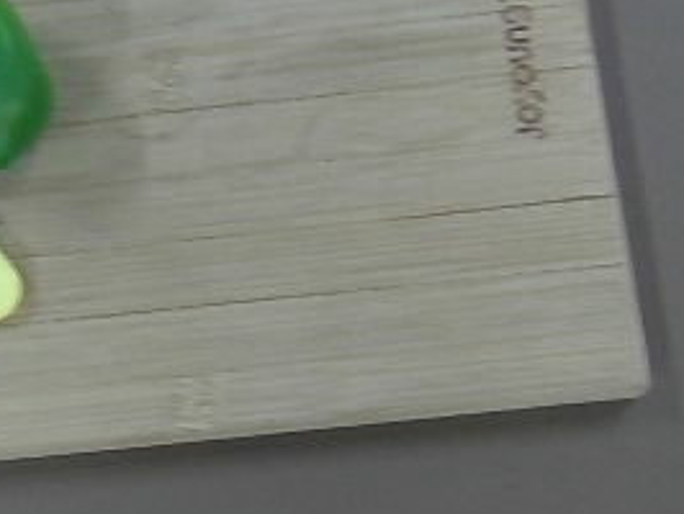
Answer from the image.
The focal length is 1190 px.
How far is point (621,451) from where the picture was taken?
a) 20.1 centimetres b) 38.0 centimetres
b
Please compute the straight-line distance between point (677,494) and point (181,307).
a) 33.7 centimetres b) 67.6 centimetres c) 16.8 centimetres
c
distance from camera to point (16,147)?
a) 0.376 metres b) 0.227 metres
a
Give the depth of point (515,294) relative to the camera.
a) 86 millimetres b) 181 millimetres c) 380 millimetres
c
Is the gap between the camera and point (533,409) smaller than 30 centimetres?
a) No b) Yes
a
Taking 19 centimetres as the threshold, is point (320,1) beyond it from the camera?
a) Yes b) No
a
